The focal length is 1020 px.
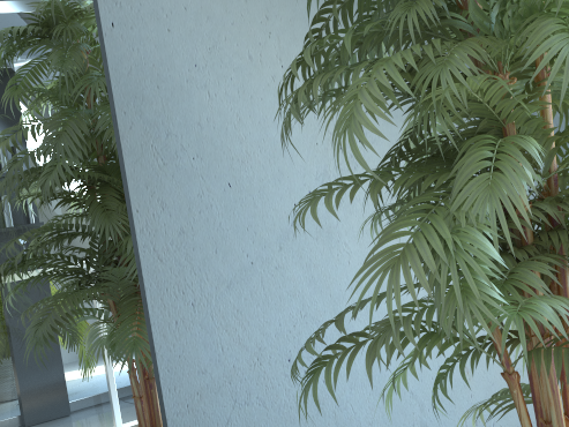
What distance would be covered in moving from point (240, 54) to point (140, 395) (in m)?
0.96

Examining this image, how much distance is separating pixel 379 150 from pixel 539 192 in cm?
111

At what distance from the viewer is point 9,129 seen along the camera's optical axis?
8.48ft

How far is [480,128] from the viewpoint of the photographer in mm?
1903

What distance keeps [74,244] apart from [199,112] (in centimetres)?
49

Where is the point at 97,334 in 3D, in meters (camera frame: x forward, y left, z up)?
(2.67, 0.47, -0.30)

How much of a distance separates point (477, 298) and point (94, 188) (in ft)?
4.42

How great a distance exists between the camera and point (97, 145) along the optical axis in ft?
8.83

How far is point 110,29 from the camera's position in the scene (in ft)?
8.88

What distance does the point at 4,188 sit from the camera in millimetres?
2570

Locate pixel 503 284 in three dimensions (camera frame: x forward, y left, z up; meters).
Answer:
(1.78, -0.38, -0.13)

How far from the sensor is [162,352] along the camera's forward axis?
2.73m

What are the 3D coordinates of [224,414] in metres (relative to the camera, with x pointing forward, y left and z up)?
(2.81, 0.16, -0.54)

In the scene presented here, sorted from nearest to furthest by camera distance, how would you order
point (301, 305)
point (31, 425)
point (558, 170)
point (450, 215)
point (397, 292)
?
point (397, 292), point (450, 215), point (558, 170), point (31, 425), point (301, 305)

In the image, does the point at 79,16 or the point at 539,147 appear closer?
the point at 539,147

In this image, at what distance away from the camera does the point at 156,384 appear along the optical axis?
2.73 m

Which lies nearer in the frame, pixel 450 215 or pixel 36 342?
pixel 450 215

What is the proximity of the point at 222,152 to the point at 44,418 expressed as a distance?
2.69 feet

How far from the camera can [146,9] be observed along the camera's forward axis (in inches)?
109

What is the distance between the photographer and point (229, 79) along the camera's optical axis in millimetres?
2871

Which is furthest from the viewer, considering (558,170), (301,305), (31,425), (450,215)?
(301,305)

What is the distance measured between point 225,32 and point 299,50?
0.79 ft
